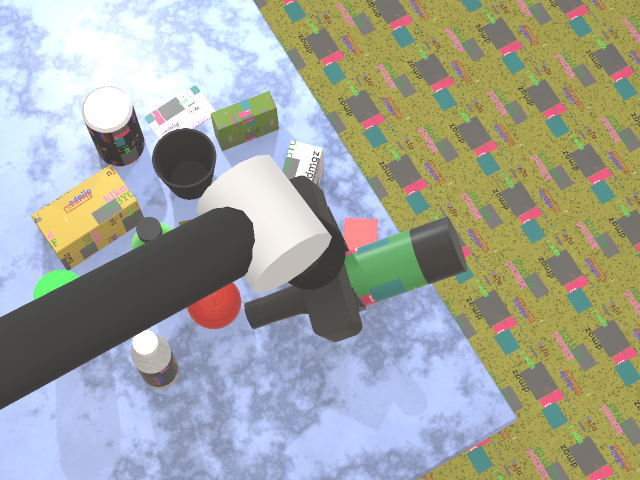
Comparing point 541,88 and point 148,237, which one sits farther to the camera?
point 541,88

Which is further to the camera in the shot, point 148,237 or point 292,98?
point 292,98

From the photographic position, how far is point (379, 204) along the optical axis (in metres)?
1.802

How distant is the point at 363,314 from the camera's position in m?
1.752

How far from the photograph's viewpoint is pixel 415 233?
134.9 centimetres

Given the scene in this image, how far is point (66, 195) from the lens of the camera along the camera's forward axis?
1.732 metres

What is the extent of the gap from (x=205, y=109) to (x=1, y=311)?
15.36 inches

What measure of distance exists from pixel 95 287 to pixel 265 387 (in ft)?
2.420

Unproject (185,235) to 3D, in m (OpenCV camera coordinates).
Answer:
(-0.106, -0.004, 1.055)

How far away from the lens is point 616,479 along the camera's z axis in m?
2.619

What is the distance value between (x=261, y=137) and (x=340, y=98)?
1.082 metres

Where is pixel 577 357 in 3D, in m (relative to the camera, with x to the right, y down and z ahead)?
(0.521, 0.238, 2.701)

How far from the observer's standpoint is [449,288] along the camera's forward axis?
9.034 ft

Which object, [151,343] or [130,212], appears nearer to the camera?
[151,343]

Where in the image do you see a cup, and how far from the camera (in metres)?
(185, 162), 1.822 metres

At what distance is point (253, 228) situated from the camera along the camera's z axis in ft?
3.526

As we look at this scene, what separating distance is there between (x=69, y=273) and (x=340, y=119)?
1337mm

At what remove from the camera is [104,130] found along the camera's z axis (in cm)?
171.3

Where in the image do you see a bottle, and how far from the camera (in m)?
(154, 360), 1.613 m
